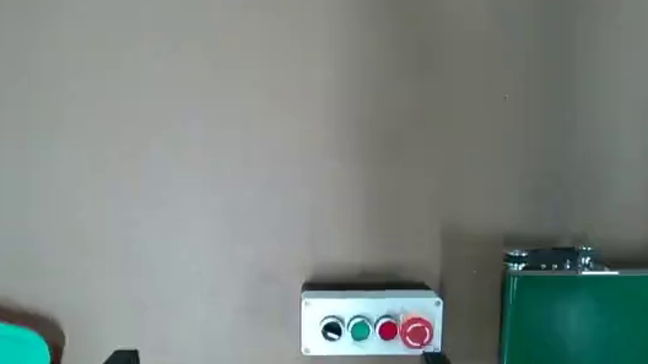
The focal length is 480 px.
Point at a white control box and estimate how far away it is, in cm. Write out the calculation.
Position in the image: (387, 321)
Endpoints: (301, 321), (442, 321)
Apparent span = 442 − 301 = 141 px
Real span ≈ 17.0 cm
Distance from the camera = focal length × real span / apparent span = 480 × 17.0 / 141 = 57.9 cm
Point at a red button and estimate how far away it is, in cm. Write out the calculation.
Position in the image: (417, 332)
Endpoints: (400, 332), (432, 332)
Apparent span = 432 − 400 = 32 px
Real span ≈ 3.8 cm
Distance from the camera = focal length × real span / apparent span = 480 × 3.8 / 32 = 57.0 cm
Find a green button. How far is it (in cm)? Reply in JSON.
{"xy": [360, 326], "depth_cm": 56.4}
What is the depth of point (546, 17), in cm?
59.7
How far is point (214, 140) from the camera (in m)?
0.610
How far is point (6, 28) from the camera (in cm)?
59.0
